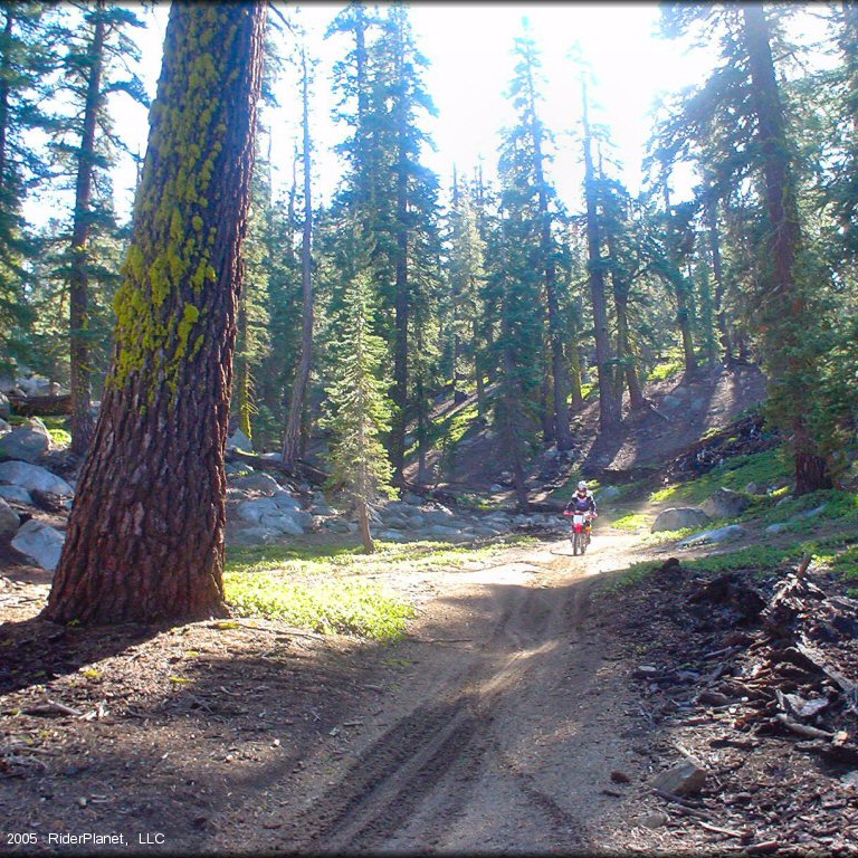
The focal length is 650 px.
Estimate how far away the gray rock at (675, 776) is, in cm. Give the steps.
Edge pixels: (658, 792), (705, 768)
Physical span ≈ 35.7 cm
Span in pixels = sqrt((705 - 658)^2 + (792 - 768)^2) = 53 px
Depth = focal length * physical span / span in pixels = 650 * 35.7 / 53 = 437.8 cm
